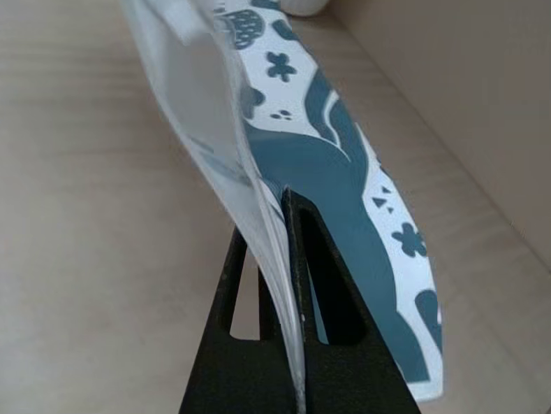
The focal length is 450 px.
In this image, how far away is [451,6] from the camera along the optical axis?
32.6 cm

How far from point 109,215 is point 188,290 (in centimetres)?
4.7

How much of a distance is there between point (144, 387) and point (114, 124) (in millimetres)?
128

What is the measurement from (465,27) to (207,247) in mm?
247

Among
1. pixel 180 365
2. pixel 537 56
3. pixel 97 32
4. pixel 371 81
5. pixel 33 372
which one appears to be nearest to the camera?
pixel 33 372

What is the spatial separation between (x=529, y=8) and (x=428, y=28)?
0.067 meters

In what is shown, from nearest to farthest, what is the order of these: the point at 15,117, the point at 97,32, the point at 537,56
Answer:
the point at 15,117
the point at 97,32
the point at 537,56

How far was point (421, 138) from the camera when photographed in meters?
0.341

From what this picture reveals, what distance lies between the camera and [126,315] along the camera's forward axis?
0.533 feet

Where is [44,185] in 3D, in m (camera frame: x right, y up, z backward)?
(-0.097, 0.009, -0.180)

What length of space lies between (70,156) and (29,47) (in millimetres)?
72

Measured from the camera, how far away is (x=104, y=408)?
0.454 feet

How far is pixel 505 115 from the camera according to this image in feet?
1.028

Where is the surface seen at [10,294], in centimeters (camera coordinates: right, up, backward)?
(-9.3, -3.0, -14.9)

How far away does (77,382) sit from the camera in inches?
5.50

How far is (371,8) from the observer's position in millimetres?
372

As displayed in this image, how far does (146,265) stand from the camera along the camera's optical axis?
0.179 meters

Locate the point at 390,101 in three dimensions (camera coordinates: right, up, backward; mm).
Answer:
(86, 81, -354)

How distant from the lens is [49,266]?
16.2 cm

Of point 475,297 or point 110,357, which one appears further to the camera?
point 475,297

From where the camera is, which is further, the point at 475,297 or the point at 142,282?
the point at 475,297

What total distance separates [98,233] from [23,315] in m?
0.044

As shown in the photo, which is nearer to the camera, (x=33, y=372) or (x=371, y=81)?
(x=33, y=372)
